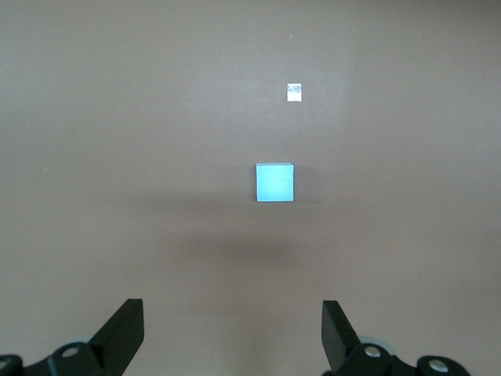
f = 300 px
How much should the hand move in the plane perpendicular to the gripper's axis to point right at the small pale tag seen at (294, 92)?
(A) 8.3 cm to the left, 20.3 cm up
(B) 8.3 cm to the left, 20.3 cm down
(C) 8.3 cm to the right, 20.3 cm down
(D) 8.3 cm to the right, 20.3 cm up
D
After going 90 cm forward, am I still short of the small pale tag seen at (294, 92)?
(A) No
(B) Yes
A
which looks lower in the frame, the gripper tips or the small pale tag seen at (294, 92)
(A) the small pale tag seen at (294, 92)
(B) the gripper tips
B
